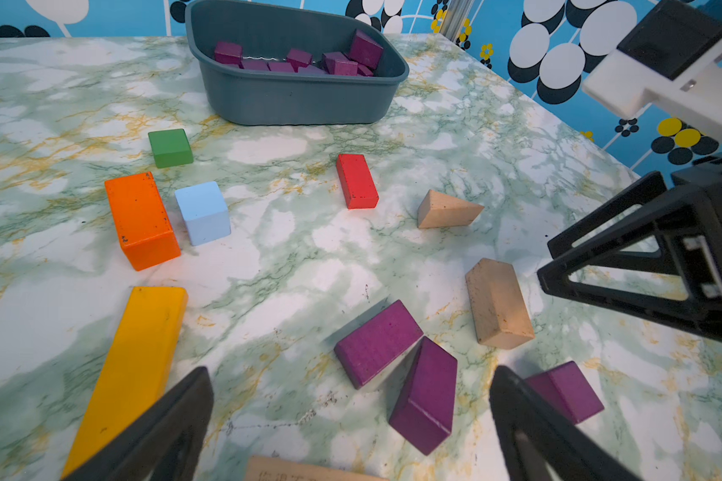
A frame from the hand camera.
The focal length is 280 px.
1. Someone ordered these by distance from the lens, farthest first: the red bar at pixel column 361, row 195, then the purple bar at pixel column 420, row 419. Is that correct or wrong? Format: JSON
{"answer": "correct"}
2. In photo terms, if a rope tied to the green block at pixel column 172, row 151 is pulled leftwards, does the green block at pixel column 172, row 151 move away from the centre or toward the centre? Format: JSON
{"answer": "away from the centre"}
3. Consider two statements: the yellow block at pixel column 129, row 388 is to the right of the purple bar at pixel column 420, row 419, and the yellow block at pixel column 129, row 388 is to the left of the purple bar at pixel column 420, row 419. Which statement fails, the first claim or the second claim? Format: JSON
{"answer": "the first claim"}
4. If the green block at pixel column 172, row 151 and the purple bar at pixel column 420, row 419 were accidentally swapped, on which side of the purple bar at pixel column 420, row 419 would the green block at pixel column 172, row 151 then be, left or right? Format: JSON
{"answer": "right"}
5. If the camera fired its flash, would the yellow block at pixel column 129, row 388 catch less of that light than the green block at pixel column 172, row 151? Format: JSON
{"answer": "no"}
6. One statement says the yellow block at pixel column 129, row 388 is right of the image centre; another says it is left. Which should be accepted, the first or the second? Format: JSON
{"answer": "the second"}
